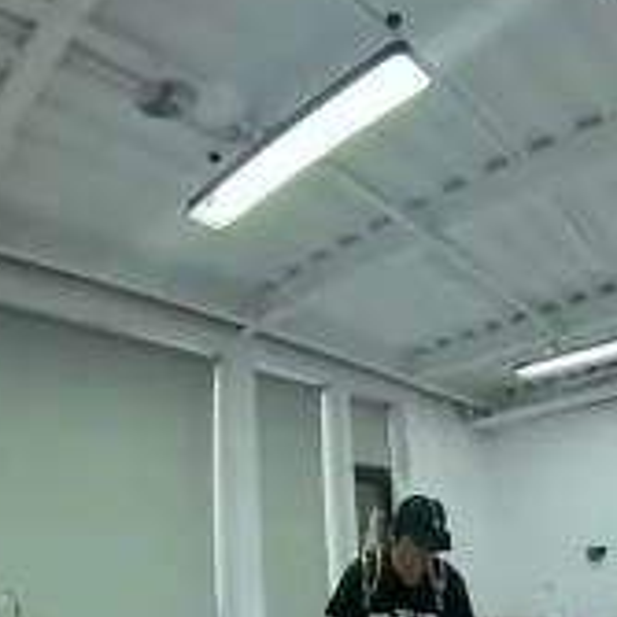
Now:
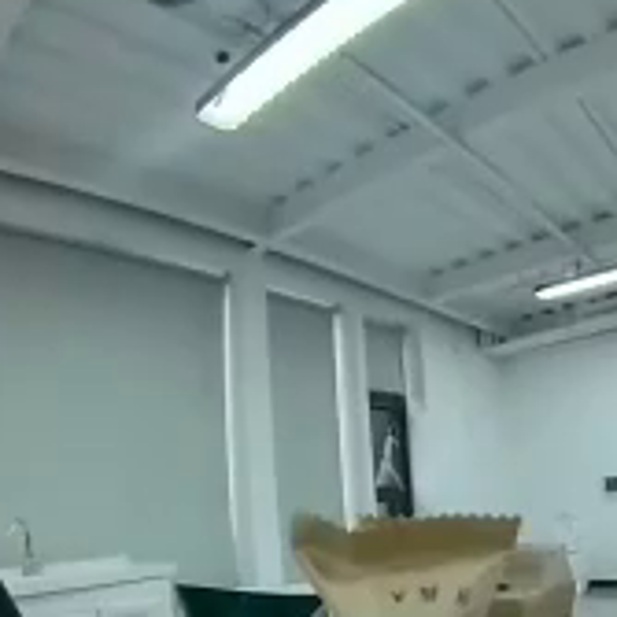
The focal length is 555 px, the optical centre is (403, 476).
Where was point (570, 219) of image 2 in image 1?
[547, 302]
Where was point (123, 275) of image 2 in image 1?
[118, 354]
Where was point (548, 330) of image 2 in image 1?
[530, 404]
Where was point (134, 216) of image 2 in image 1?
[130, 298]
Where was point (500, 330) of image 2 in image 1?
[483, 405]
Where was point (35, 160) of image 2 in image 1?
[35, 245]
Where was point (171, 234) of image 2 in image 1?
[165, 316]
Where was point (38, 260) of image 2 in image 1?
[37, 339]
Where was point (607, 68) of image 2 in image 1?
[577, 165]
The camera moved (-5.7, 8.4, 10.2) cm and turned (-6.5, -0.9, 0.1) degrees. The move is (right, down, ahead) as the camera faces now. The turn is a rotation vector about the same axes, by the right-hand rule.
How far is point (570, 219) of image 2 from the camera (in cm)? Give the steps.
In image 1: (547, 302)
Lens distortion: too large to triangulate
Depth ~ 363.8 cm
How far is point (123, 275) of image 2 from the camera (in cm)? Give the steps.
In image 1: (118, 354)
Lens distortion: too large to triangulate
Depth ~ 284.2 cm
